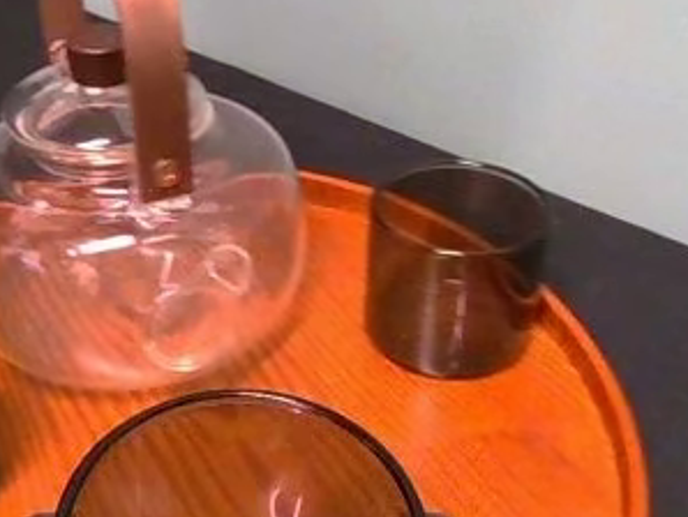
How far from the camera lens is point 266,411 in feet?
0.618

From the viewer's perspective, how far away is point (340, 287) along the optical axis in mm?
401

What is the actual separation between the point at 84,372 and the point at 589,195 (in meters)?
0.279

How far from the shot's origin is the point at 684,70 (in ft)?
1.396

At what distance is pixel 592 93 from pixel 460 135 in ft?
0.276

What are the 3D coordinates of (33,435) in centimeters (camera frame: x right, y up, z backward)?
(-11.4, -6.5, -32.0)

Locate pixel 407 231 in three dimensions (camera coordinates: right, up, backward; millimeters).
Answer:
(24, 10, -364)

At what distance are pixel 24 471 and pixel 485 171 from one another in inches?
8.14

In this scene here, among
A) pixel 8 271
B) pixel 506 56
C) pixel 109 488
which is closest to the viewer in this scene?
pixel 109 488

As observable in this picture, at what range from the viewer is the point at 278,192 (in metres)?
0.349

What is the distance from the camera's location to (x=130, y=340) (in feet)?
1.033

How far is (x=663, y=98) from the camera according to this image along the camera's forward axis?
0.437m

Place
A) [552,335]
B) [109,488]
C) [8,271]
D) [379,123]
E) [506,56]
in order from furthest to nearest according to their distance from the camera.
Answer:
[379,123], [506,56], [552,335], [8,271], [109,488]

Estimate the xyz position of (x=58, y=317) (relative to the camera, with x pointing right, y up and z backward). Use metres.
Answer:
(-0.101, -0.021, -0.313)

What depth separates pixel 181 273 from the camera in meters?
0.313

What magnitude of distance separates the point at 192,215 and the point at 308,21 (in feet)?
0.948

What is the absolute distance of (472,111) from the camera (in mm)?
511

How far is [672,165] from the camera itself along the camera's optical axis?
447mm

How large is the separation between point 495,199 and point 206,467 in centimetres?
20.7

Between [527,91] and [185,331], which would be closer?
[185,331]

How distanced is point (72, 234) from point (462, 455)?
155 mm

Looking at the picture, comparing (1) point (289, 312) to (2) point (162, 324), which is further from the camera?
(1) point (289, 312)
